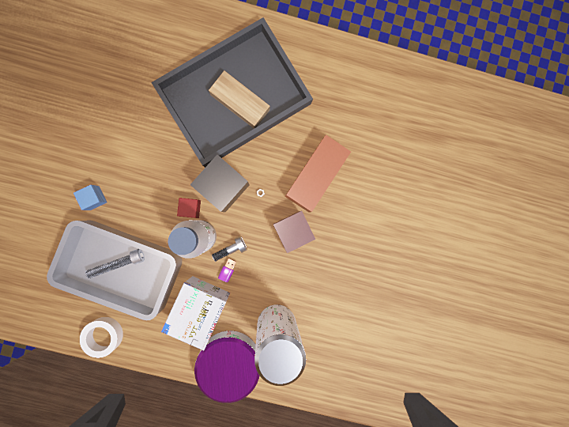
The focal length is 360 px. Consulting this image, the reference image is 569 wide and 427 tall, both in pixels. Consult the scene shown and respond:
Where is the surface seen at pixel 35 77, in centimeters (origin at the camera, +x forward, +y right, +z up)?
(48.3, -33.7, 18.4)

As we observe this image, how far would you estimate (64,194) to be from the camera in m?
0.48

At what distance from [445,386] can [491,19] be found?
59.07 inches

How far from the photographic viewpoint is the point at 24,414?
790mm

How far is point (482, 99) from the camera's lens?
1.695 ft

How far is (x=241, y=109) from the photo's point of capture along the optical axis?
0.48m

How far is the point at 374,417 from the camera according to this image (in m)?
0.50

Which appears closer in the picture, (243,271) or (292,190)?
(292,190)

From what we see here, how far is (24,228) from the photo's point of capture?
0.48 metres

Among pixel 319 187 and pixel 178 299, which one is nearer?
pixel 178 299

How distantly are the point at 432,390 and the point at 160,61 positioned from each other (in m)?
0.60

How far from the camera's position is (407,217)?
0.51m

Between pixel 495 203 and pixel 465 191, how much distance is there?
48mm

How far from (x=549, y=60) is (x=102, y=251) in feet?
5.77

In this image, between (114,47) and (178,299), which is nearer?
(178,299)

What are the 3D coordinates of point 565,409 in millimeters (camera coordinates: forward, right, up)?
(518, 408, -284)

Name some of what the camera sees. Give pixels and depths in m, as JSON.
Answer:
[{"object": "plug", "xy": [227, 270], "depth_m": 0.484}, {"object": "bolt", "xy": [231, 249], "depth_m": 0.478}, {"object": "box", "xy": [195, 312], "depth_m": 0.437}, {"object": "block", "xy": [294, 232], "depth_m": 0.459}, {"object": "bottle", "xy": [192, 238], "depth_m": 0.385}, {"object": "can", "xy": [279, 346], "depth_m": 0.364}]

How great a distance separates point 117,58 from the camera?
49.0cm
